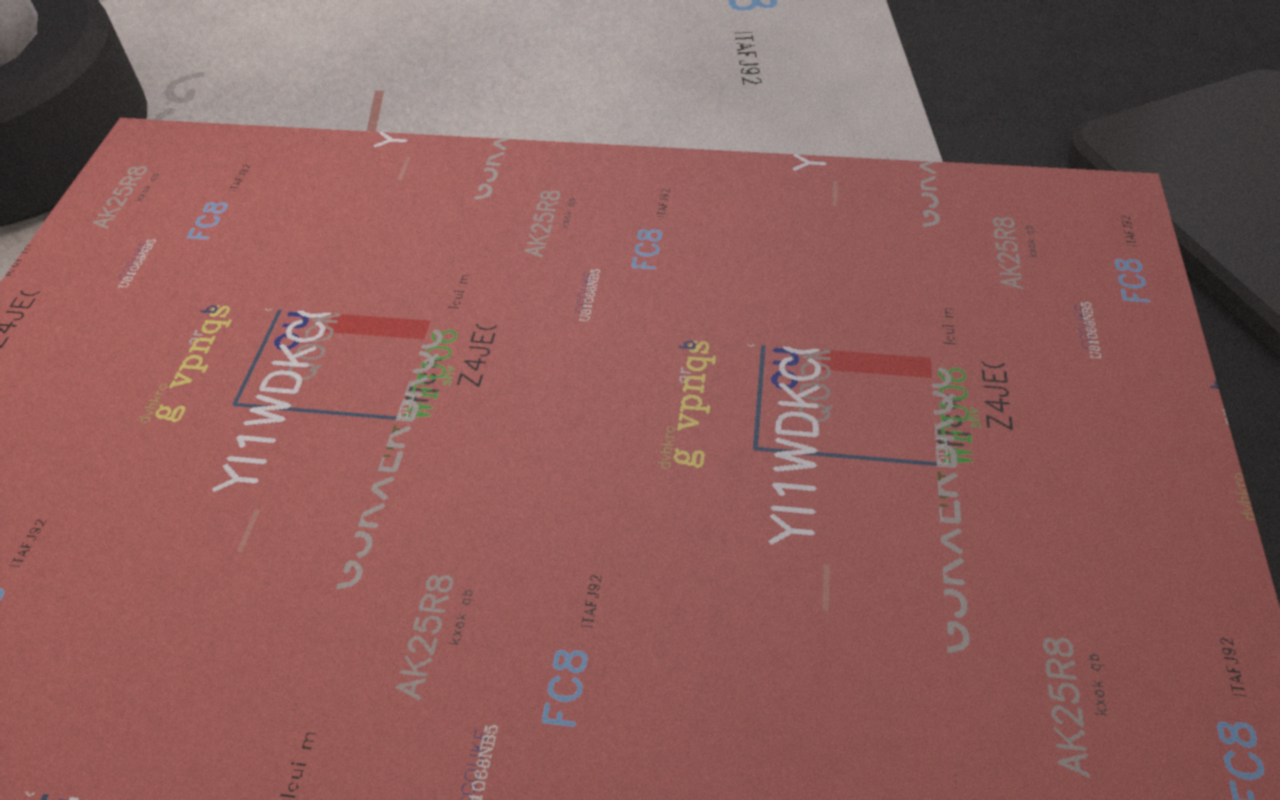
The surface at (647, 363) — depth? Give it in inches. A rough figure will do.
Answer:
8
What depth does the camera see the surface at (1130, 395) at? Give it in inches. A rough figure will do.
Answer:
8
The surface at (1221, 617): less than 10 inches from camera?
Answer:
Yes
Say whether the surface at (1198, 784) sits closer to the lens than the surface at (545, 131) does.
Answer:
Yes
what is distance of the surface at (974, 445) to the camera
Give it in inches. A rough figure will do.
Answer:
7
how far between the surface at (1221, 617) and the surface at (647, 363)
Give it in inches. A rough figure will do.
Answer:
4
